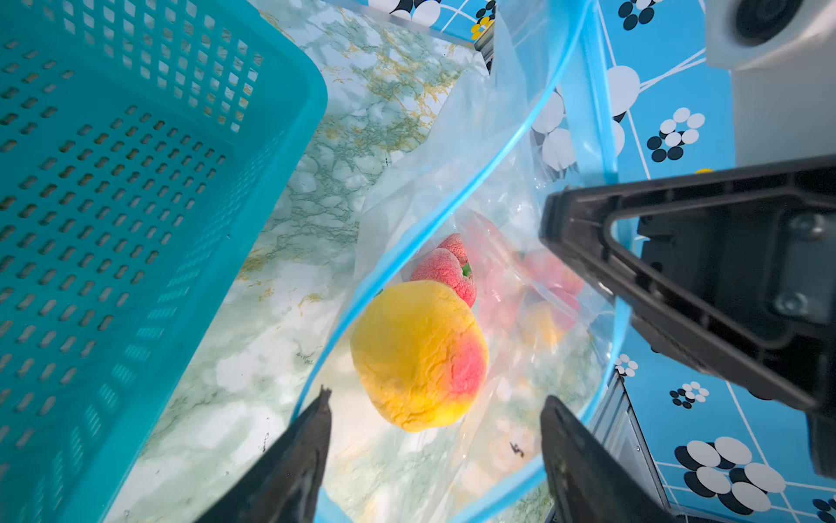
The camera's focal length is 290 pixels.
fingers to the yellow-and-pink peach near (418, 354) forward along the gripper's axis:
3.7 cm
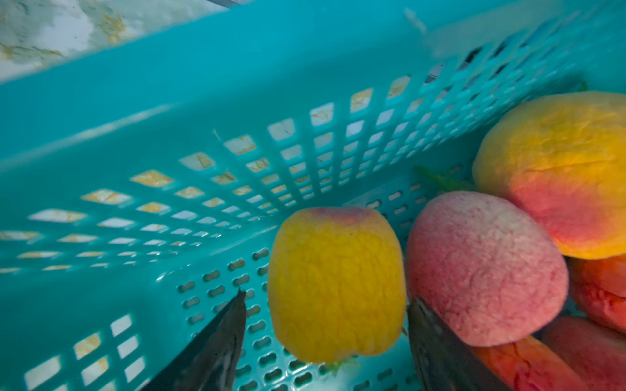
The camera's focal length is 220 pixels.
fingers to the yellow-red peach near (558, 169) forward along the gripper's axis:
2.6 cm
